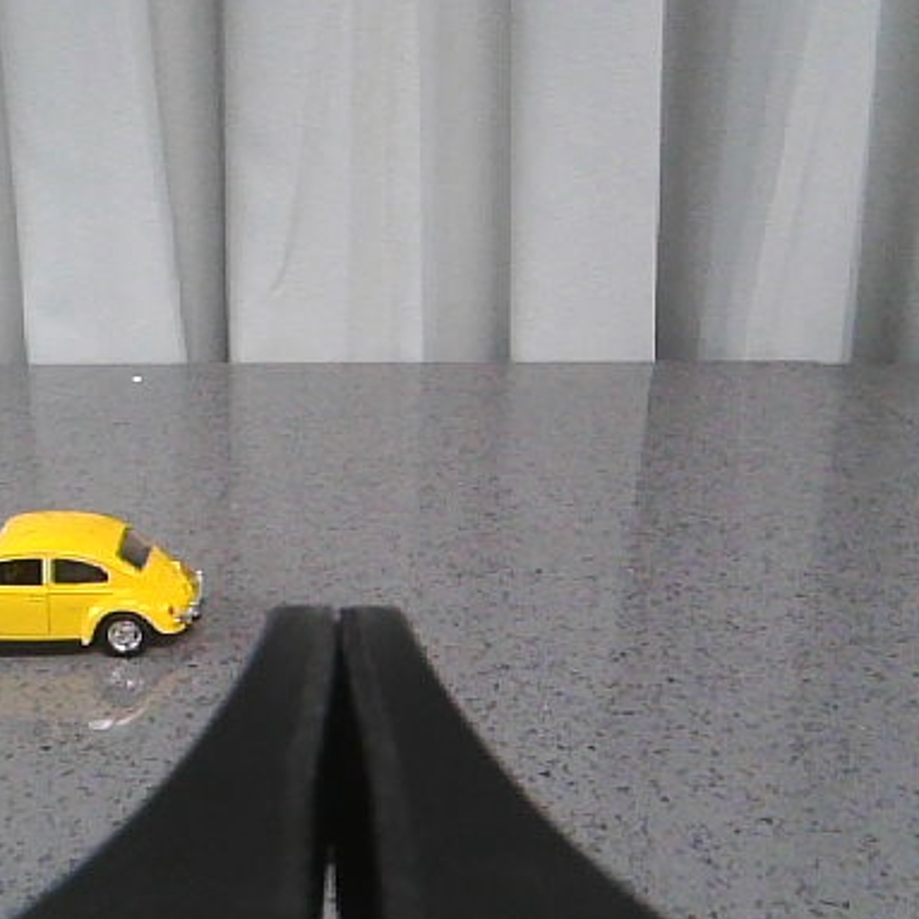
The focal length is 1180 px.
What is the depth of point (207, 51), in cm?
73.5
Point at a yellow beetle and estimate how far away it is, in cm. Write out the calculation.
Position in the image: (63, 572)
Opposite edges: (37, 512), (37, 639)
Apparent span = 639 - 512 = 127 px
True span: about 4.5 cm
Distance from the camera = focal length * true span / apparent span = 1180 * 4.5 / 127 = 41.8 cm
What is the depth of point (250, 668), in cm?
9.8
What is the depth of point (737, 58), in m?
0.728
